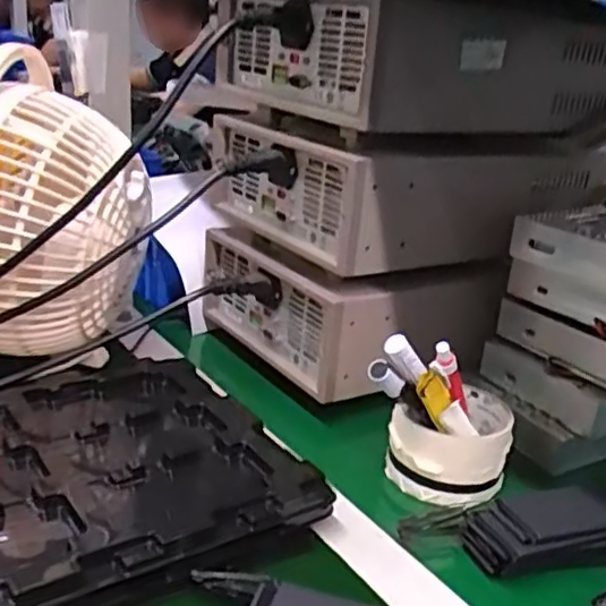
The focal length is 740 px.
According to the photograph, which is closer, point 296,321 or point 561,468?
point 561,468

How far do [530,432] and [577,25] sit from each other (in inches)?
12.84

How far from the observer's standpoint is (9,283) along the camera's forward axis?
534 mm

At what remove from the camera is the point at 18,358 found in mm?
612

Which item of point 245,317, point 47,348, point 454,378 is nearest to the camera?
point 454,378

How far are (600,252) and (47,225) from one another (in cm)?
39.4

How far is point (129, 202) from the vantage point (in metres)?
0.596

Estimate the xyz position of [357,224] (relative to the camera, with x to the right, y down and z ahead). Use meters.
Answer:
(0.040, -0.057, 0.544)

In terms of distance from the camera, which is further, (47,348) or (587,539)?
(47,348)

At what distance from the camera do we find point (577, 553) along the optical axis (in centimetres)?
44.5

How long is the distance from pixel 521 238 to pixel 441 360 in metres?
0.159

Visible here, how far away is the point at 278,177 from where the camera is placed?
61.7 centimetres

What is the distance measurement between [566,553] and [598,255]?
0.214 m

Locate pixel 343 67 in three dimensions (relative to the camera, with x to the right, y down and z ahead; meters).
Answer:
(0.030, -0.171, 0.550)

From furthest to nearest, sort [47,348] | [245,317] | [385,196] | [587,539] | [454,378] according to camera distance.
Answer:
[245,317]
[47,348]
[385,196]
[454,378]
[587,539]

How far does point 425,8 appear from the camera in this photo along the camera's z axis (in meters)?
0.495

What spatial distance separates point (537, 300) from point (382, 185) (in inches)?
6.35

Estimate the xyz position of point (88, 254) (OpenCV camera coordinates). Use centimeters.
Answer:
(-15.6, -3.5, 55.4)

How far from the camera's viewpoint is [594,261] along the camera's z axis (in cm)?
53.8

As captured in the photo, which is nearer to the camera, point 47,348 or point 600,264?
point 600,264

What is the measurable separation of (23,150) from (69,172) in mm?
34

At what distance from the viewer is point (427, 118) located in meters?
0.558

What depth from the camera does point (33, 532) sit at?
547mm
